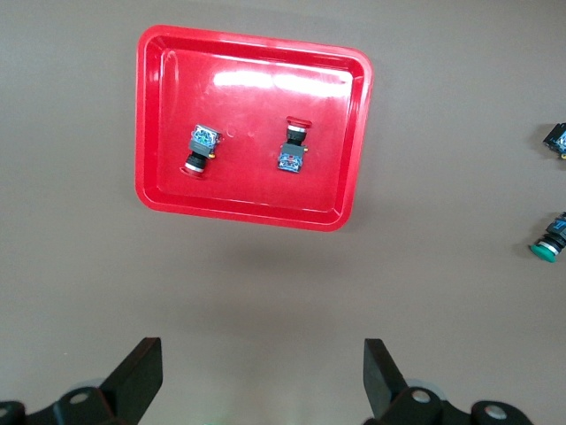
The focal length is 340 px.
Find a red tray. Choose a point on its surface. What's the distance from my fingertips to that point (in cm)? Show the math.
Where the fingertips would meet: at (264, 346), depth ≈ 16.4 cm
Red tray: at (236, 84), depth ≈ 51.0 cm
Forward = object depth - fingertip depth = 51.0 - 16.4 = 34.6 cm
Right of the fingertips ≈ -6.3 cm
Down from the fingertips ≈ -25.9 cm
Distance = sqrt(forward^2 + right^2 + down^2) = sqrt(34.6^2 + (-6.3)^2 + (-25.9)^2) = 43.7 cm
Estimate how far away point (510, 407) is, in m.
0.10
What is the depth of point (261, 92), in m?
0.51
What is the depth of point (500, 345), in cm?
60.2
